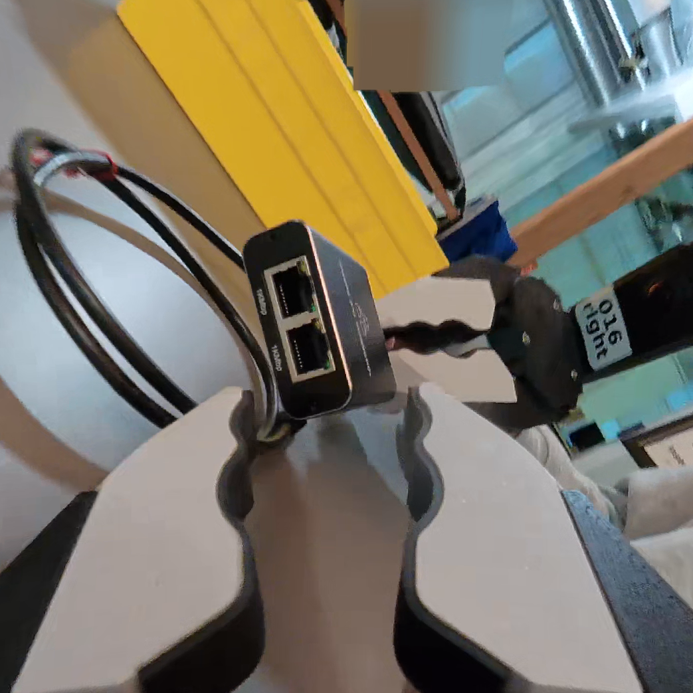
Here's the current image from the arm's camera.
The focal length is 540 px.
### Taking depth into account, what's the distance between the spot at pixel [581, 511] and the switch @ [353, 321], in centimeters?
8.5 centimeters

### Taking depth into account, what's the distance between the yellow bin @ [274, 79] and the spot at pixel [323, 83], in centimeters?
3.4 centimeters

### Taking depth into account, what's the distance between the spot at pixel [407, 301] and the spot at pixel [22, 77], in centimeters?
18.7 centimeters

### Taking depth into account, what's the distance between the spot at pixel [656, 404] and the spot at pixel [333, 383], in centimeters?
542.6 centimeters

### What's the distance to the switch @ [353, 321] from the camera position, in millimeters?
155 millimeters

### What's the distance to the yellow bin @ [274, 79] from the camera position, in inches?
15.2 inches

